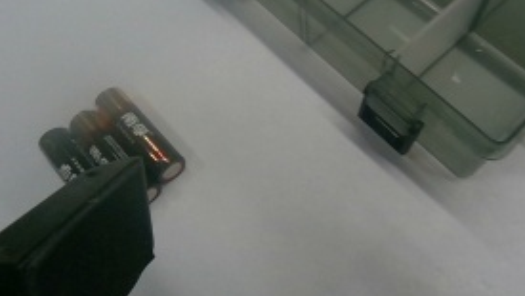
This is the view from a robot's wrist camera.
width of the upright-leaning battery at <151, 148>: 14 mm.
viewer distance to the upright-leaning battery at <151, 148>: 172 mm.
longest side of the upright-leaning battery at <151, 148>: 51 mm.
